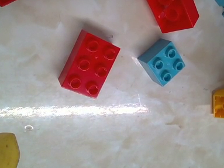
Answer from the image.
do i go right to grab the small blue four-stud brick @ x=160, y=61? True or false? True.
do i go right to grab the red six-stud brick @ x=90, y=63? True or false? False.
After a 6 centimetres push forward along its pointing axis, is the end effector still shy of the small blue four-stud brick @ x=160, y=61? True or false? True.
